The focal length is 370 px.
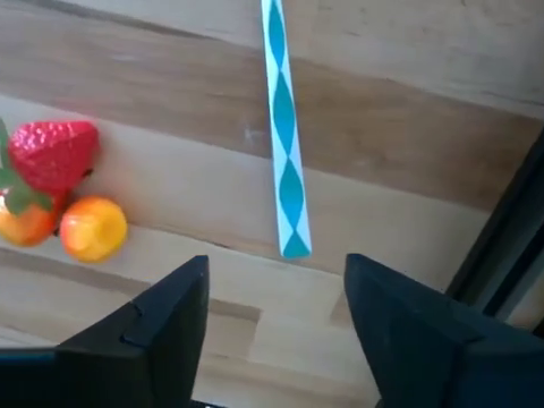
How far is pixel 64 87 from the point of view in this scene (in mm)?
148

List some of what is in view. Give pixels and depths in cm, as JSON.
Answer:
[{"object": "teal-and-white striped strip", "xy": [282, 136], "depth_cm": 14.7}]

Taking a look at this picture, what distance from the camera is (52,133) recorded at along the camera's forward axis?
14.1 centimetres

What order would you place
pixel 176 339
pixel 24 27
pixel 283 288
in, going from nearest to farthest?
pixel 176 339, pixel 24 27, pixel 283 288

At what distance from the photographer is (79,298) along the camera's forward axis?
0.204 m

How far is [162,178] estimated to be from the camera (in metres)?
0.165

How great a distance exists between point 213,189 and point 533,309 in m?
0.153

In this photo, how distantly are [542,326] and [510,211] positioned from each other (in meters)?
0.058

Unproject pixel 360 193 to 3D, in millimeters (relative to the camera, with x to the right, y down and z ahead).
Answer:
(39, -5, 164)

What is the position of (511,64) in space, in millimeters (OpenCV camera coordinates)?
(86, -51, 137)

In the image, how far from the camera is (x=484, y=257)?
0.170 metres

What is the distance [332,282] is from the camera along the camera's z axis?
0.615ft

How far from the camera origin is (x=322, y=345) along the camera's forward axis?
0.209 metres

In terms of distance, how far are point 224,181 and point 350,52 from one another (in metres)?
0.074

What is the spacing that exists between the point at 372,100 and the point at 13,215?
0.156 m

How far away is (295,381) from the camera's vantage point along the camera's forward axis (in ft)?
0.736

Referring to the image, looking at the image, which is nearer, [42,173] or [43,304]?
[42,173]

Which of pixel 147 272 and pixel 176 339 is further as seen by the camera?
pixel 147 272
